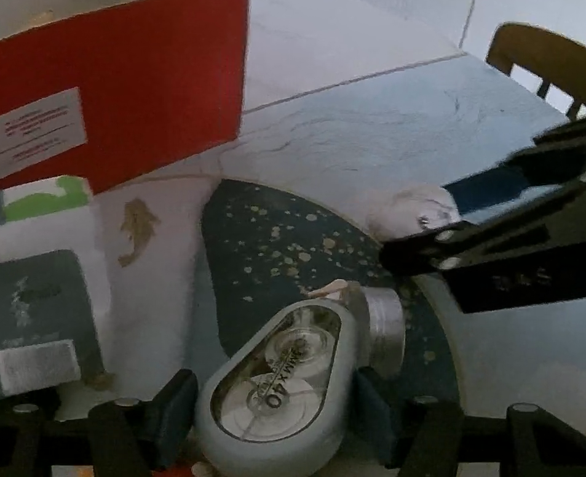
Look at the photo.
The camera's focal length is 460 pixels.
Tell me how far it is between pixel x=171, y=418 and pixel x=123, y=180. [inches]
Approximately 7.1 in.
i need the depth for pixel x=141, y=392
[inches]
Approximately 6.8 in.
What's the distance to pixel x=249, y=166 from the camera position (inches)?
Approximately 10.9 in.
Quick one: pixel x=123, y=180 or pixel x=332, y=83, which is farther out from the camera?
Pixel x=332, y=83.
